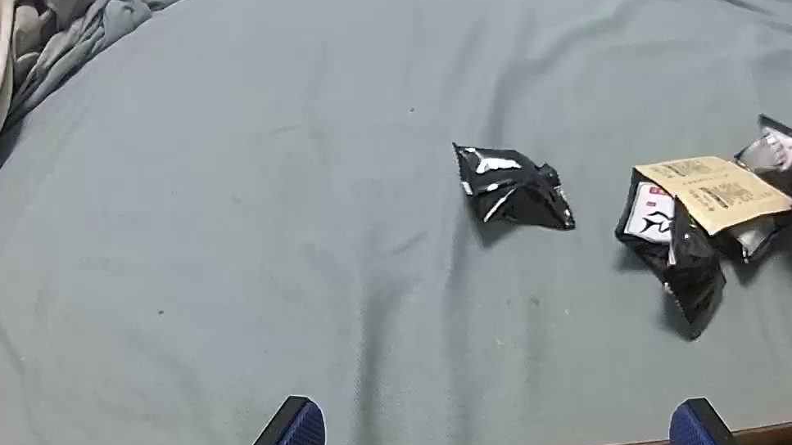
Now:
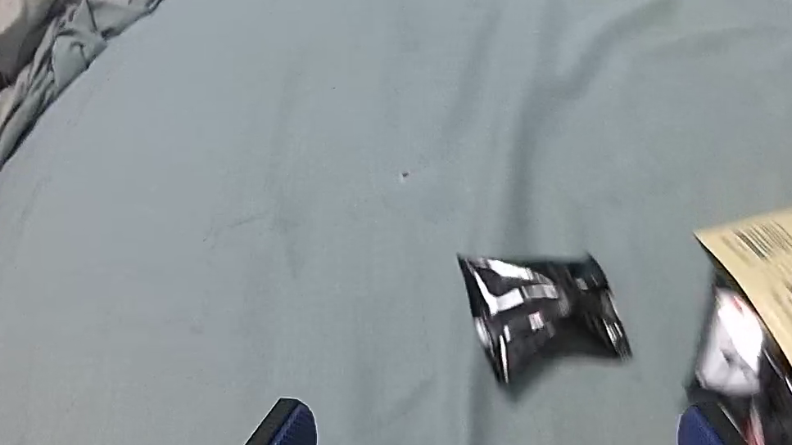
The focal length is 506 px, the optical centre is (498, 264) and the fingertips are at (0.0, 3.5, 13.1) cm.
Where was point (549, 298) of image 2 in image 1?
[518, 171]
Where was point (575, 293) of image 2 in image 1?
[536, 175]
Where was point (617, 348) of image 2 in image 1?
[566, 222]
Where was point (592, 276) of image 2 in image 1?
[549, 173]
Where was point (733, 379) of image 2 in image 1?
[652, 231]
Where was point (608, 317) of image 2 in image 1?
[559, 201]
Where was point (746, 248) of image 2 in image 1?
[670, 171]
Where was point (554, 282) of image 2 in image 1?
[522, 165]
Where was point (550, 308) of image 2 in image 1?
[518, 179]
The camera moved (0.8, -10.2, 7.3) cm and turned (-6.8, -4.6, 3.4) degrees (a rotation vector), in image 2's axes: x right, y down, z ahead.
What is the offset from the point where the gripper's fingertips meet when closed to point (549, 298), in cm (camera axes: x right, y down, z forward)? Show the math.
Same point in image 1: (518, 171)
Lens distortion: small
Corrected for the turn = (518, 171) rotated by (6.8, 4.6, -3.4) degrees = (553, 104)
Disparity in y = 104 - 298 = -194 px
Pixels from centre = 104 - 264 = -160 px
Depth = (focal length * move down - pixels from centre * move ahead) / disparity = (506 * (-10.2) - (-160) * 7.3) / (-194) = (-5161.2 - (-1168)) / (-194) = -3993.2 / (-194) = 20.6 cm
Right of the camera = (x - centre x) * depth / focal length = (549 - 498) * 20.6 / 506 = 2.1 cm
Down from the camera = (y - centre y) * depth / focal length = (298 - 264) * 20.6 / 506 = 1.4 cm
From the fingertips = (right, down, depth) - fingertips = (2.1, 1.4, 20.6) - (0.0, 3.5, 13.1) = (2.1, -2.1, 7.5) cm
Is that point where the fingertips would close? no
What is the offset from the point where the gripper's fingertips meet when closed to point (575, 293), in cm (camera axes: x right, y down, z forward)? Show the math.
Same point in image 1: (536, 175)
Lens distortion: small
Corrected for the turn = (536, 175) rotated by (6.8, 4.6, -3.4) degrees = (572, 107)
Disparity in y = 107 - 293 = -186 px
Pixels from centre = 107 - 264 = -157 px
Depth = (focal length * move down - pixels from centre * move ahead) / disparity = (506 * (-10.2) - (-157) * 7.3) / (-186) = (-5161.2 - (-1146.1)) / (-186) = -4015.1 / (-186) = 21.6 cm
Right of the camera = (x - centre x) * depth / focal length = (575 - 498) * 21.6 / 506 = 3.3 cm
Down from the camera = (y - centre y) * depth / focal length = (293 - 264) * 21.6 / 506 = 1.2 cm
From the fingertips = (right, down, depth) - fingertips = (3.3, 1.2, 21.6) - (0.0, 3.5, 13.1) = (3.3, -2.3, 8.5) cm
Is that point where the fingertips would close? no
